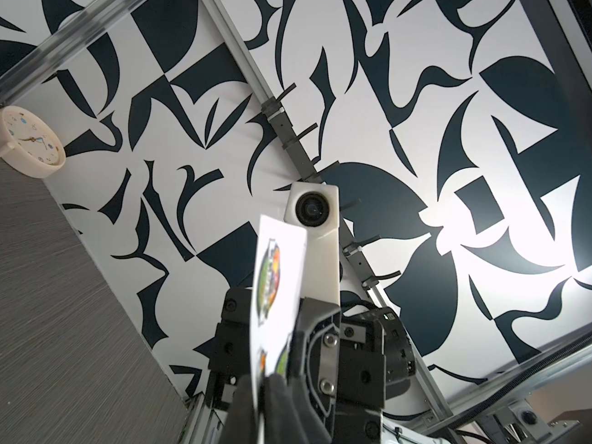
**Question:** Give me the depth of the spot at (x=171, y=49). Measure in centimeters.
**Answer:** Close to 58.5 centimeters.

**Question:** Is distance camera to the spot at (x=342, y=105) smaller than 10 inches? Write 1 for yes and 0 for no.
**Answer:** 0

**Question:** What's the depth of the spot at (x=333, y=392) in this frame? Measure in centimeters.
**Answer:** Close to 16.1 centimeters.

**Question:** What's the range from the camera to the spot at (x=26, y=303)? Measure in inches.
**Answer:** About 15.1 inches from the camera.

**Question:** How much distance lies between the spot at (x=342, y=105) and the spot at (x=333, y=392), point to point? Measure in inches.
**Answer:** I get 21.4 inches.

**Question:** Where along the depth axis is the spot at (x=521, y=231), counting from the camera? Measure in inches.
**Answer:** It's about 25.9 inches away.

